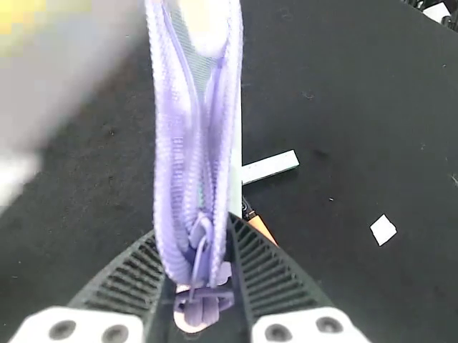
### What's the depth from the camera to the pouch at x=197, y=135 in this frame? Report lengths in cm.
10.7 cm from the camera.

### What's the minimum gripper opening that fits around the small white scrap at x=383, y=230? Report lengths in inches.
Approximately 0.9 in.

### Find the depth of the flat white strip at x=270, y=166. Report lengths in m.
0.310 m or so.

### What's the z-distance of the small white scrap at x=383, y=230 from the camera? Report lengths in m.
0.317 m.

